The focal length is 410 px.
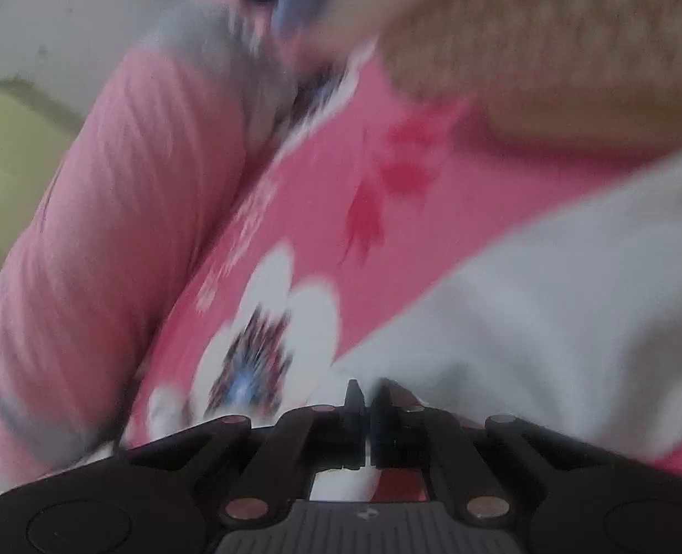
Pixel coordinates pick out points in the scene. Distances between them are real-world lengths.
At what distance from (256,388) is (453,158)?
0.208 m

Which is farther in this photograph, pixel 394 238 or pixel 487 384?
pixel 394 238

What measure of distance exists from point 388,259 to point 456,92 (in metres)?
0.109

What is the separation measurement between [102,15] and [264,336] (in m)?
2.265

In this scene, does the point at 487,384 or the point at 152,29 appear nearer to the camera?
the point at 487,384

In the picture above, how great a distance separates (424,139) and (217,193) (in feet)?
1.133

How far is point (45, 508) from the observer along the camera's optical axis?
47 millimetres

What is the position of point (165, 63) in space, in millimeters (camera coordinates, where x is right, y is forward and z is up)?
(-233, 456, 279)

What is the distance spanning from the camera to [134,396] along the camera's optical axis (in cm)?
58.9

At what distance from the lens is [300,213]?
37.2 centimetres

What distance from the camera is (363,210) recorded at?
290mm

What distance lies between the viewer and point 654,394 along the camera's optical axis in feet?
0.318

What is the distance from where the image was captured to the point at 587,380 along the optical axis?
0.118 meters

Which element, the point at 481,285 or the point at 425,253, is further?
the point at 425,253

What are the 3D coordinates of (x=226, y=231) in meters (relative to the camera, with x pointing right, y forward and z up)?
(-0.148, 0.524, 0.060)

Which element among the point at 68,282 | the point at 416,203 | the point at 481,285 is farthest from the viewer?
the point at 68,282

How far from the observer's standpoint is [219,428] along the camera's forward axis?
0.083 meters

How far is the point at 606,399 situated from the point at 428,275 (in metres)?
0.115

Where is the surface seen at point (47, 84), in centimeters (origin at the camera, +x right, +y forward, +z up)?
(-161.1, 165.7, 104.9)

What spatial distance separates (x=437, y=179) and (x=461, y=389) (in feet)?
0.449

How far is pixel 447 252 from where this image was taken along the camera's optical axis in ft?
0.672

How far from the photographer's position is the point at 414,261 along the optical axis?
0.223m

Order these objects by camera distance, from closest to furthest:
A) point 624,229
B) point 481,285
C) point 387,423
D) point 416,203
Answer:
point 387,423
point 624,229
point 481,285
point 416,203
